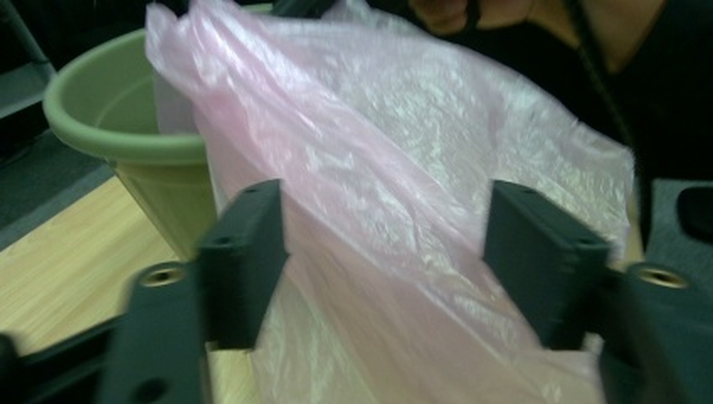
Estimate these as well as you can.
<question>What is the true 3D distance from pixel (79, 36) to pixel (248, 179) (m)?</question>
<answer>2.136</answer>
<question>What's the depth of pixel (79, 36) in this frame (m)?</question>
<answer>1.695</answer>
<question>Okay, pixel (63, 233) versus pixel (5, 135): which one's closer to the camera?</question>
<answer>pixel (63, 233)</answer>
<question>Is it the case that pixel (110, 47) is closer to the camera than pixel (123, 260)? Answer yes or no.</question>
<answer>yes</answer>
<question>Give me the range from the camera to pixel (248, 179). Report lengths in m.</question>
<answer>0.146</answer>
